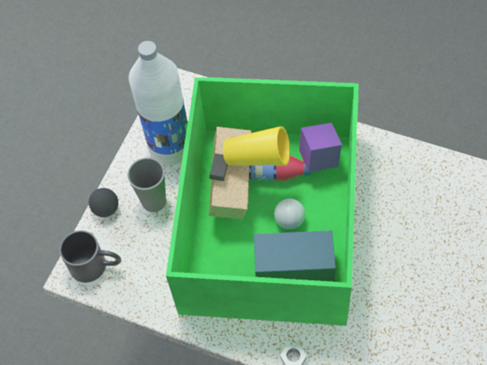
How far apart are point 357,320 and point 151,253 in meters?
0.396

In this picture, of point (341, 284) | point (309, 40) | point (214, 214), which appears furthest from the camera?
point (309, 40)

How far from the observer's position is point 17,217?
2.396 meters

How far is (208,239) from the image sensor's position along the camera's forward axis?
1652 mm

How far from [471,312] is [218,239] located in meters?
0.472

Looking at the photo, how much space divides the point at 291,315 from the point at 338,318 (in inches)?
3.25

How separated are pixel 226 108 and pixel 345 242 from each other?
34.2 cm

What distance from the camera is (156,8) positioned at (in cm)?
273.7

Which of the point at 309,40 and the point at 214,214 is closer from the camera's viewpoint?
the point at 214,214

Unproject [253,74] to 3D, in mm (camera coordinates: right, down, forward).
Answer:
(30, -317, 2592)

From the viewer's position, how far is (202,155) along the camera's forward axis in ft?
5.712

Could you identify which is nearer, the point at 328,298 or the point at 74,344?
the point at 328,298

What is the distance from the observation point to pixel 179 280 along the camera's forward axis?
56.97 inches

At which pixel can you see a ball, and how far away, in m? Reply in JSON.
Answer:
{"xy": [289, 214], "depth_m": 1.610}

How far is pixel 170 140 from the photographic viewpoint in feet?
5.466

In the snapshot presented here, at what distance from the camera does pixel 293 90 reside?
64.22 inches

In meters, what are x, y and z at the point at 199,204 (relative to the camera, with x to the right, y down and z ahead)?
(-0.083, 0.041, 1.691)

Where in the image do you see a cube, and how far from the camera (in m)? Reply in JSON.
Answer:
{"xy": [319, 147], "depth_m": 1.619}

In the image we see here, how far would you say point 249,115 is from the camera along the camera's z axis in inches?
67.45
